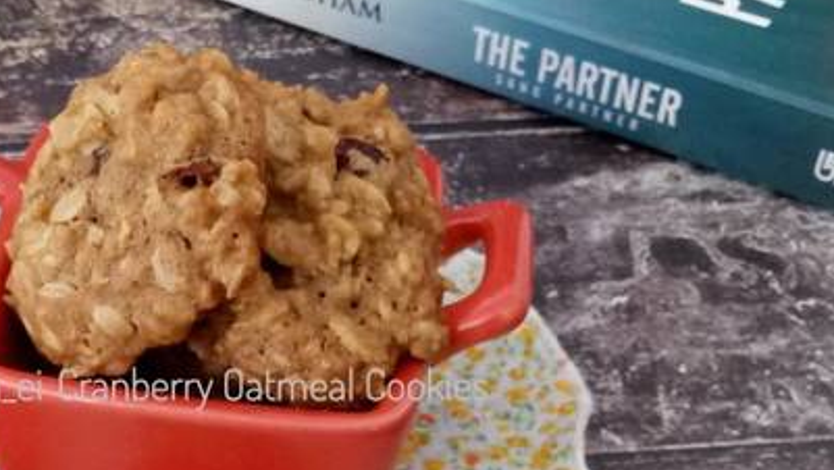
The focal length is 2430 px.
How long would the oatmeal cookie at <140, 209> be if I held it up to a ruler?
2.4 inches.
Give me the range from the camera to the oatmeal cookie at <140, 209>.
The oatmeal cookie at <140, 209> sits about 16.6 inches away.
